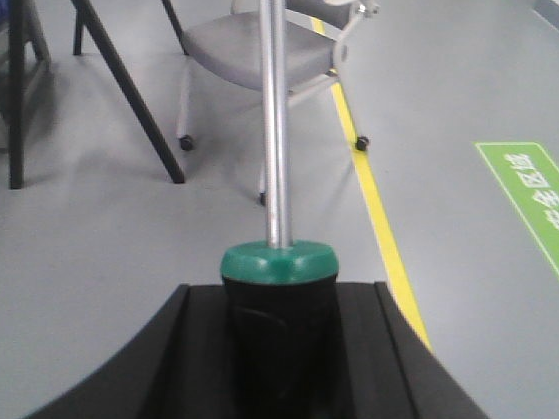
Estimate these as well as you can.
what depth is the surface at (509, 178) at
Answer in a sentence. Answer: The camera is separated from the surface at (509, 178) by 6.1 feet.
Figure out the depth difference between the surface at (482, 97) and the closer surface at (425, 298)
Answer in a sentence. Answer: Depth-wise, the surface at (482, 97) exceeds the surface at (425, 298) by 2.9 feet.
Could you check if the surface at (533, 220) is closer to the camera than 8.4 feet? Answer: yep
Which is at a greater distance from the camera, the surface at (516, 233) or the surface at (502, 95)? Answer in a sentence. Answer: Looking at the surface at (516, 233) and the surface at (502, 95), the one further back is the surface at (502, 95).
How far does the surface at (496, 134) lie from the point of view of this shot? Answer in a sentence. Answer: The z-distance from the camera to the surface at (496, 134) is 6.8 feet.
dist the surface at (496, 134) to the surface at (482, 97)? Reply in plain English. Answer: Straight-line distance, the surface at (496, 134) to the surface at (482, 97): 1.0 feet.
